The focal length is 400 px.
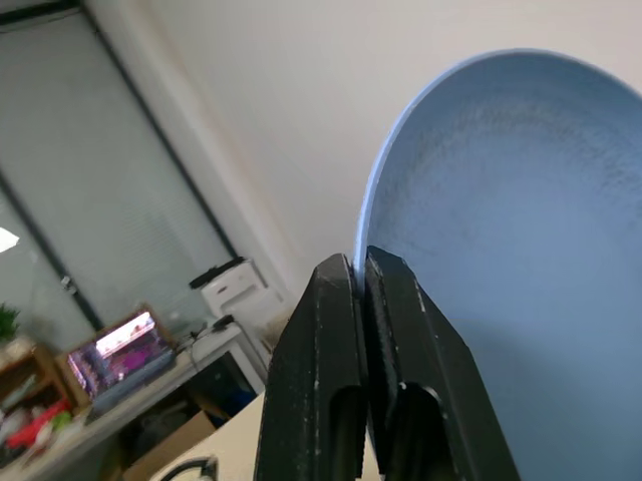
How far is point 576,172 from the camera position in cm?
15.7

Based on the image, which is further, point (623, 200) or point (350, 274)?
point (623, 200)

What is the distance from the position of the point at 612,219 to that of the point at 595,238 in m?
0.014

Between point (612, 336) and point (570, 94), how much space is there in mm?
91

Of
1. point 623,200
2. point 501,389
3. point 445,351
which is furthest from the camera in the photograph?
point 623,200

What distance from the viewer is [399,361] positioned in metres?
0.063

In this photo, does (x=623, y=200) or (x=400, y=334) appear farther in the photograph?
(x=623, y=200)

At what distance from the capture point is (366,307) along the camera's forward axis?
0.261 feet

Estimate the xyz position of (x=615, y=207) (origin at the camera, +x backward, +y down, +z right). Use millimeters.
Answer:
(-161, -13, 122)

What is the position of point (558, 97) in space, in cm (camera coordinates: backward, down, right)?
(-15.1, -5.5, 9.3)

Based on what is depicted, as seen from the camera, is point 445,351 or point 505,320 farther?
point 505,320

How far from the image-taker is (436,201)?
0.127 meters

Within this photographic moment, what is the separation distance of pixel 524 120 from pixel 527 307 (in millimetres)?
69

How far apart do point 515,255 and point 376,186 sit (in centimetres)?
6.7

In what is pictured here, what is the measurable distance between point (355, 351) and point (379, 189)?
51mm

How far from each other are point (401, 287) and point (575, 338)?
94 mm

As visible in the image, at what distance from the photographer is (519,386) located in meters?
0.119

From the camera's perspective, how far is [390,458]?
0.066m

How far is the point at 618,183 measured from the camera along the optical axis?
0.531 ft

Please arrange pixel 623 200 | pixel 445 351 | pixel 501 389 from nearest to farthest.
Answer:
pixel 445 351
pixel 501 389
pixel 623 200

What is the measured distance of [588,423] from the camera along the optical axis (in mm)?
119

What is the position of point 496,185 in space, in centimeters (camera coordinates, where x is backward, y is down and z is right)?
(-14.0, -1.9, 6.4)

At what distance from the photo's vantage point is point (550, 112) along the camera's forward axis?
15.2cm
